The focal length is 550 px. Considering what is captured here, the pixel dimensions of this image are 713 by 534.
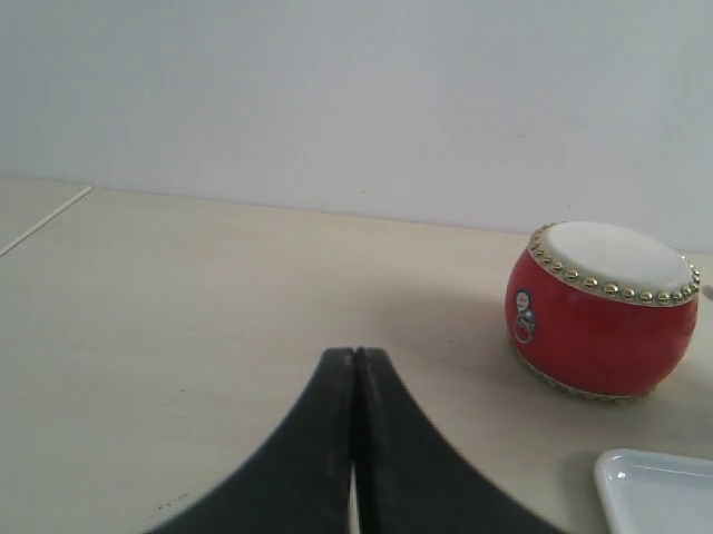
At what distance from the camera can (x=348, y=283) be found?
564mm

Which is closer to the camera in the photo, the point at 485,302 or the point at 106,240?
the point at 485,302

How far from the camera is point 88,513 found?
12.43 inches

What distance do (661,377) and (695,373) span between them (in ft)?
0.293

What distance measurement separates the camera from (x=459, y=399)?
42.2 centimetres

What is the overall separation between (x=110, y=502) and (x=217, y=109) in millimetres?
465

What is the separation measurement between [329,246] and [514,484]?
34.3cm

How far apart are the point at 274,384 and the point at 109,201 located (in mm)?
402

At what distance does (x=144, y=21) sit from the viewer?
62.4 cm

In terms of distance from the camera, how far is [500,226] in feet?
2.341

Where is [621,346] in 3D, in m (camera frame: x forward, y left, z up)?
(0.395, -0.190, -0.075)

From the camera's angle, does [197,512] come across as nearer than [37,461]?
Yes

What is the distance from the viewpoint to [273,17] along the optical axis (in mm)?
611

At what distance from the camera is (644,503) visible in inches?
13.72

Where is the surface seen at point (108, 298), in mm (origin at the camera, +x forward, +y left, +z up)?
(505, 225, -52)

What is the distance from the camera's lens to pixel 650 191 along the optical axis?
2.222 ft

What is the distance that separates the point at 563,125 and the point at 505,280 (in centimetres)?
20.3

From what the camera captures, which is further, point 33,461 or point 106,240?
point 106,240

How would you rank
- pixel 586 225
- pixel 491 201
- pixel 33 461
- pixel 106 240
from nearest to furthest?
pixel 33 461 → pixel 586 225 → pixel 106 240 → pixel 491 201

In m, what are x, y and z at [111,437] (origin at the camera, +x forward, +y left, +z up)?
(0.365, 0.160, -0.129)

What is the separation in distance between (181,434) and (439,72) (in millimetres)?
464

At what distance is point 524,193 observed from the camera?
69.0 centimetres

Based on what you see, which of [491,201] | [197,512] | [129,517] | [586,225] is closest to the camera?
[197,512]
